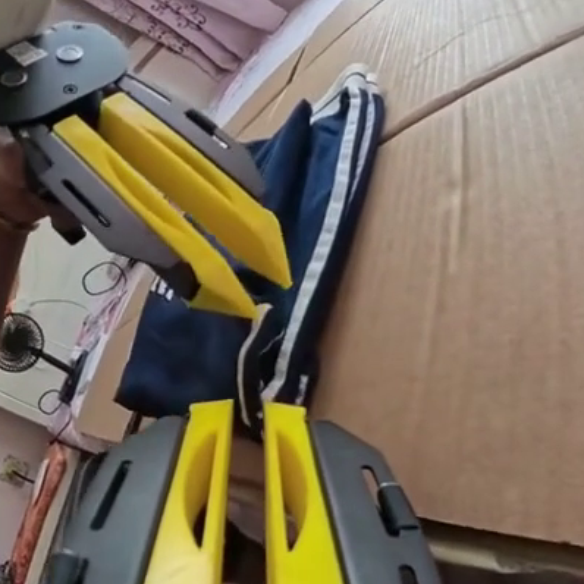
For my depth test, please say which of the point at 404,430 and the point at 559,505 is the farther object. the point at 404,430
Of the point at 438,402 and the point at 6,479, which is a longer way from the camera? the point at 6,479
Compute the depth of the point at 445,179 in camera coordinates. 0.689m
Of the two, the point at 291,79 and the point at 56,473, which is closest to the camera? the point at 291,79
Estimate the true distance between the point at 438,402 and the point at 404,430. 0.056m
